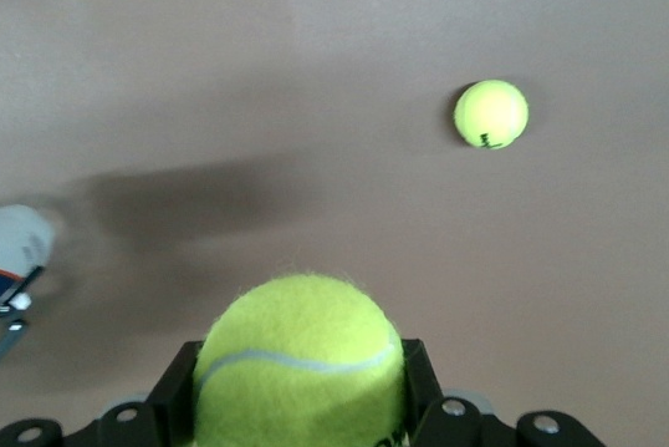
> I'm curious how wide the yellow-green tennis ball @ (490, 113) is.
6.7 centimetres
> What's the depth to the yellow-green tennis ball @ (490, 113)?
45.1 centimetres
